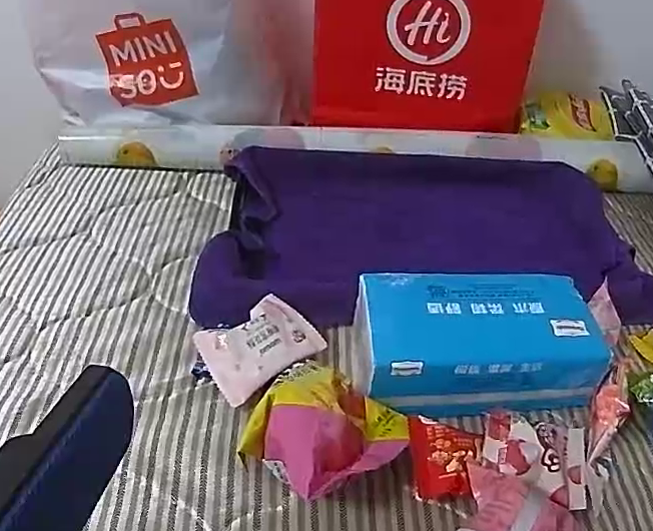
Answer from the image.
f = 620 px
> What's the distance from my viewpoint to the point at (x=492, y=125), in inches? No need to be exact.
Maybe 25 in.
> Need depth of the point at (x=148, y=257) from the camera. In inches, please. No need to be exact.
It's about 20 in away.
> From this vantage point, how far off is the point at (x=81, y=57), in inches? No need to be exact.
Roughly 22 in from the viewpoint.
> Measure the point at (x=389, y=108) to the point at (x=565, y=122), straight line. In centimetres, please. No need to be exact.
About 22 cm.
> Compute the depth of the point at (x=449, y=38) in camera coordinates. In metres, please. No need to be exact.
The point at (x=449, y=38) sits about 0.59 m away.
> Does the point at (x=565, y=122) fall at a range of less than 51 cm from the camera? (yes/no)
No.
